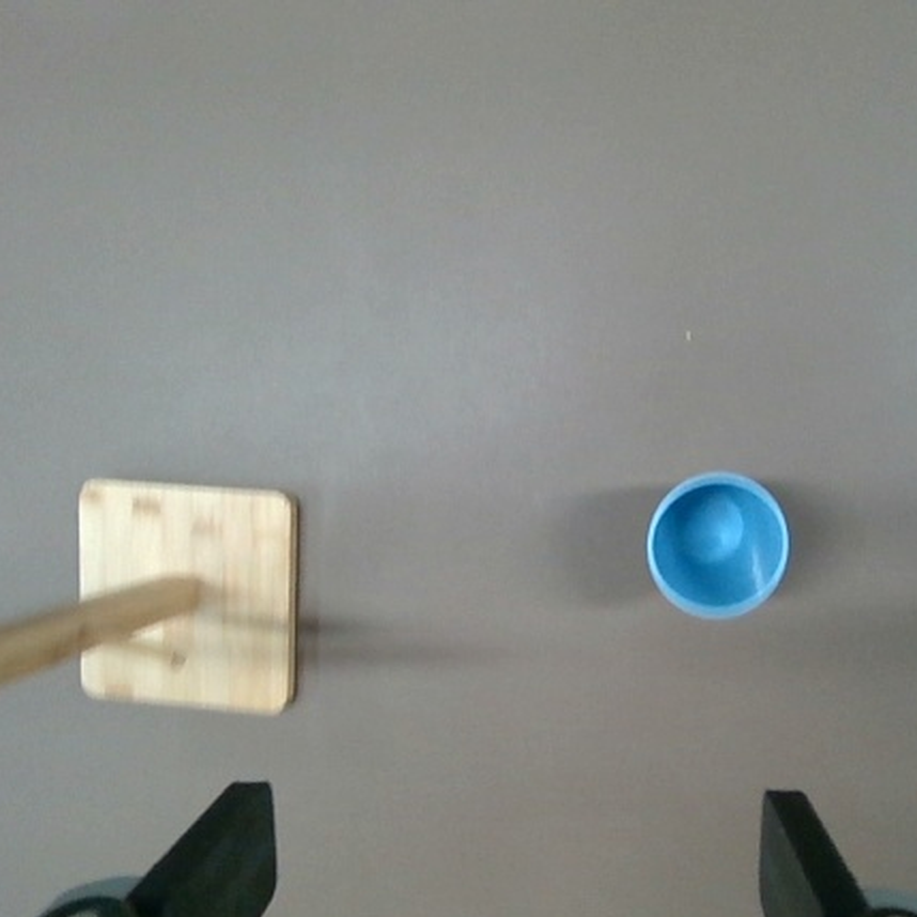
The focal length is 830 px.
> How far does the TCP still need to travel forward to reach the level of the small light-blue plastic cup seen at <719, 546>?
Roughly 0.407 meters.
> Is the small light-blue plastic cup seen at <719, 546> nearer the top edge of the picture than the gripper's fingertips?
Yes.
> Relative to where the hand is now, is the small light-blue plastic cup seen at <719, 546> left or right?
Right.
